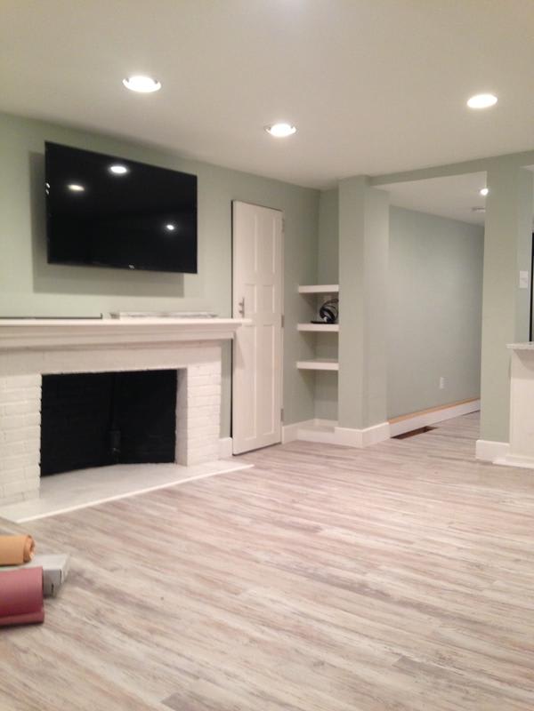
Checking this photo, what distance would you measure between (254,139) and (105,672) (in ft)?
10.7

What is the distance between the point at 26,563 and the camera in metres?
2.58

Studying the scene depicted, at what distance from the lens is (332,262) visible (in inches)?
231

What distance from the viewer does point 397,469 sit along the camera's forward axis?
4.59m

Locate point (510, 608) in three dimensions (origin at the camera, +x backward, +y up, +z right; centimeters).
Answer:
(-241, -95, 91)

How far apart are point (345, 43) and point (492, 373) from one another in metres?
2.83

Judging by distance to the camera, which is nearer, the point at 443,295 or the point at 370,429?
the point at 370,429

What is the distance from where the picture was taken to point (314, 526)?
332 centimetres

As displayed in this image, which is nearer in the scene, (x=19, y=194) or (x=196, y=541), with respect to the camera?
(x=196, y=541)

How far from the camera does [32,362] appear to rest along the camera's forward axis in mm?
3658

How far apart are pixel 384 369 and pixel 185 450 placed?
2.03m

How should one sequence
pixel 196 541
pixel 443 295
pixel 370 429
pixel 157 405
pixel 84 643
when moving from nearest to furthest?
1. pixel 84 643
2. pixel 196 541
3. pixel 157 405
4. pixel 370 429
5. pixel 443 295

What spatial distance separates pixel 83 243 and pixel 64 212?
0.66 ft

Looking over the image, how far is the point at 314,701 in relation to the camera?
5.99 feet

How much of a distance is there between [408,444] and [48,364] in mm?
3111

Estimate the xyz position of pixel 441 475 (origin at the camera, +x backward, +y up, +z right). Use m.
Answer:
(-4.43, -0.82, 1.20)

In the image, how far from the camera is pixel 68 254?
12.3 feet

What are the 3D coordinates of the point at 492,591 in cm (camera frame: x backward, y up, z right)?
(-255, -94, 90)

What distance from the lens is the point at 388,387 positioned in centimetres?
602

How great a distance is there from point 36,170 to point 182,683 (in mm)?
2932

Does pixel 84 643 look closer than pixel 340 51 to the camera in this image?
Yes

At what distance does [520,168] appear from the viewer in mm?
4543

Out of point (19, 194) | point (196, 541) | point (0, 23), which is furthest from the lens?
point (19, 194)
